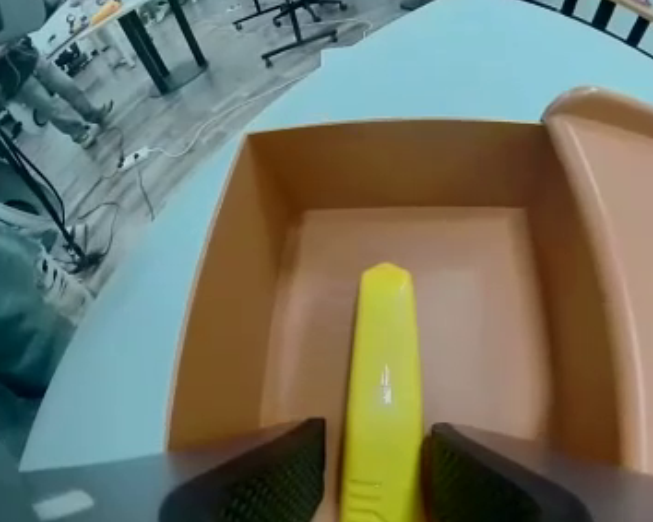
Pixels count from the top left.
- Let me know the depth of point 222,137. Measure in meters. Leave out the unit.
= 1.504
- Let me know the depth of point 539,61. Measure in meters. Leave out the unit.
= 0.204
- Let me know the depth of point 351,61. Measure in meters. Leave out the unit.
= 0.234
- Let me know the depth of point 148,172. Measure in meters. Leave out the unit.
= 1.547
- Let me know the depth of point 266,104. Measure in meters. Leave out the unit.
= 1.553
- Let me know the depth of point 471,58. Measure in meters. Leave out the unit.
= 0.214
